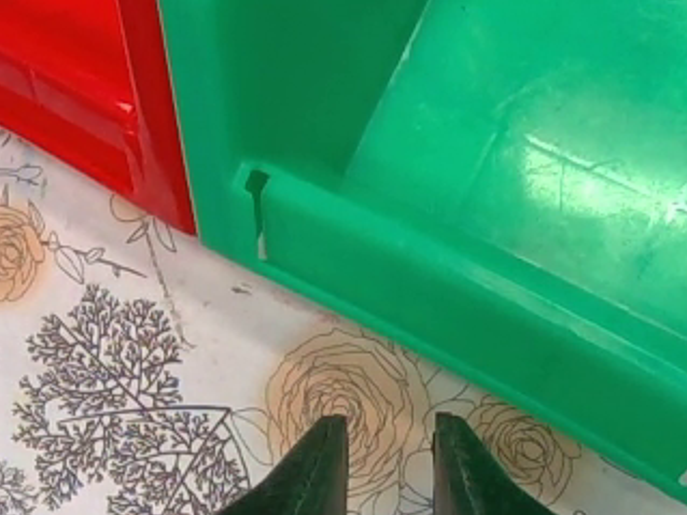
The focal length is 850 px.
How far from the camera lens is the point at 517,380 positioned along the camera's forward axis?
5.82 inches

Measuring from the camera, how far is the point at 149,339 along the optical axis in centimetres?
21.5

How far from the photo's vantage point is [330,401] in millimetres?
197

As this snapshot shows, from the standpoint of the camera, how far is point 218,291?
0.689 feet

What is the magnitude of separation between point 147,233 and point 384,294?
0.284 ft

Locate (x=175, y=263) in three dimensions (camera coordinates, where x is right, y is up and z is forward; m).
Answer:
(-0.042, -0.002, 0.215)

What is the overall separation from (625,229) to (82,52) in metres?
0.141

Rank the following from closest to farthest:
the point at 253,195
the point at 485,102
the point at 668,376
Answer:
1. the point at 668,376
2. the point at 253,195
3. the point at 485,102

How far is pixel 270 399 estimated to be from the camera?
0.202m

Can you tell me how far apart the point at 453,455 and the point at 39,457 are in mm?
142

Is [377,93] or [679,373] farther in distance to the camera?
[377,93]

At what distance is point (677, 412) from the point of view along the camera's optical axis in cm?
13.0

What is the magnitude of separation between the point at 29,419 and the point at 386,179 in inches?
4.53

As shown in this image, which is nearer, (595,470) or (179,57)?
(179,57)

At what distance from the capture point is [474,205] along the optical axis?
18.7 cm

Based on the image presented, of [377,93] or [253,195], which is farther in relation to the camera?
[377,93]

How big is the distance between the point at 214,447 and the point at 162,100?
9.1 cm

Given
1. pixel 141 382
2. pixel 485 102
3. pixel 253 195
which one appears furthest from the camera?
pixel 141 382

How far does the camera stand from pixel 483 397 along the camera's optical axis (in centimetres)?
18.5

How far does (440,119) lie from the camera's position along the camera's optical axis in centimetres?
19.2

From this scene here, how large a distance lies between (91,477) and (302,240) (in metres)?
0.102

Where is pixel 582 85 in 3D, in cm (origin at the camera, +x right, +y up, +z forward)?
(5.2, 3.7, 18.4)

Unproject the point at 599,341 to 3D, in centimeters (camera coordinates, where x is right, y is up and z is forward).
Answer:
(4.1, -1.4, 13.3)
